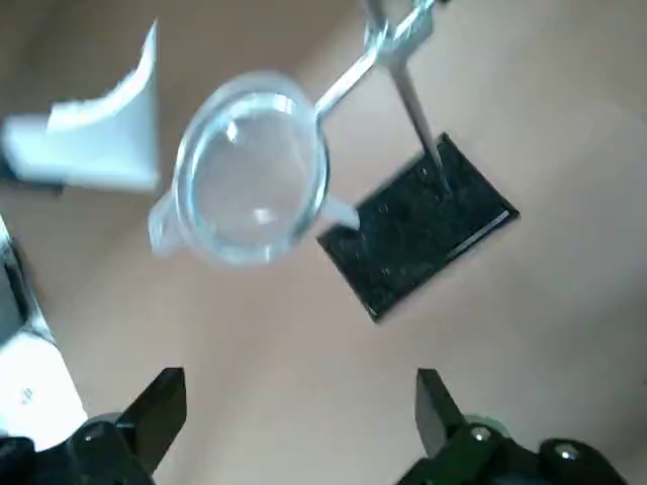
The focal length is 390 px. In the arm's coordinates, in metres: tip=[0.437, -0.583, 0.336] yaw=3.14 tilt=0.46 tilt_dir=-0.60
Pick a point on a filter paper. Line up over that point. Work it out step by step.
Filter paper: at (101, 140)
Going straight down, the gripper lands at: (431, 324)
Gap right in the picture ≈ -0.116 m
Gap up in the picture ≈ 0.114 m
Picture right, in the arm's axes = (cos(yaw), sin(yaw)) = (cos(3.14), sin(3.14)) = (-1.000, 0.002)
Picture up, in the arm's axes = (-sin(yaw), cos(yaw)) = (-0.002, -1.000)
Move = gap right × picture right + gap up × picture up = -0.116 × (-1.000, 0.002) + 0.114 × (-0.002, -1.000) = (0.116, -0.114) m
New position = tip + move = (0.437, -0.583) + (0.116, -0.114) = (0.553, -0.697) m
Length of the move = √(0.116² + (-0.114)²) = 0.163 m
Lined up before the move (within 0.02 m)? 0.163 ≥ 0.02, so no
